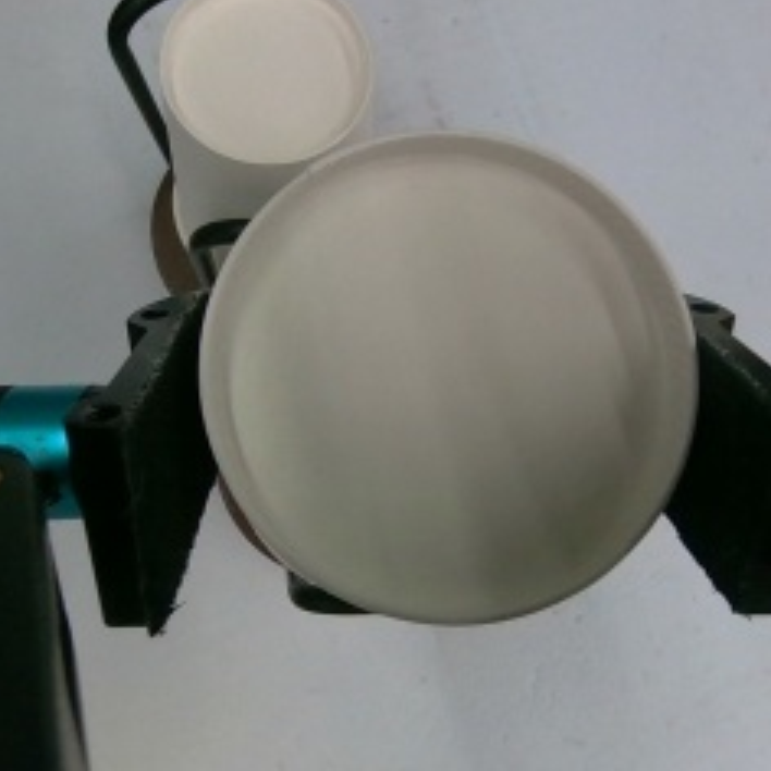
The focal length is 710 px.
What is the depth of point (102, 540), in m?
0.080
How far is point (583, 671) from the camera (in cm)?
31.1
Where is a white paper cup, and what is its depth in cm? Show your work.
Pixel: (266, 50)
Endpoints: (168, 116), (369, 96)
Size in the image = √((369 − 168)² + (116 − 96)²) = 202 px
Actual size ≈ 5.1 cm
Depth = focal length × actual size ÷ size in the image = 710 × 5.1 ÷ 202 = 17.9 cm
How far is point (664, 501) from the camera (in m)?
0.087
